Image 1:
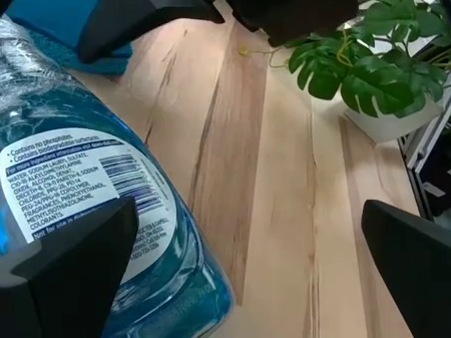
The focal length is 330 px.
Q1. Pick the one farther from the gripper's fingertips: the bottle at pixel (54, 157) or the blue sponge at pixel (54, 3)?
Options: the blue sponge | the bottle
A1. the blue sponge

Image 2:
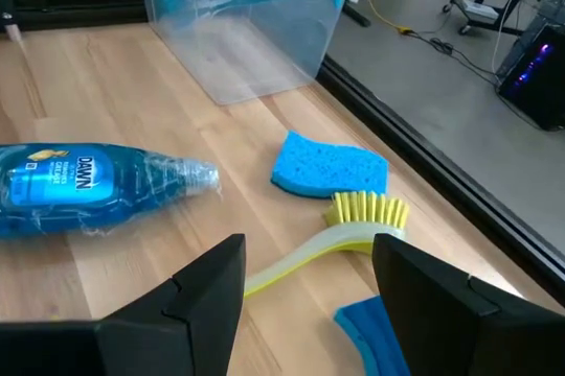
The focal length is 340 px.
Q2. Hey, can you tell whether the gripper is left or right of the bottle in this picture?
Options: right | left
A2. right

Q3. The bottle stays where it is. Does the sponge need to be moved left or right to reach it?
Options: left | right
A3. left

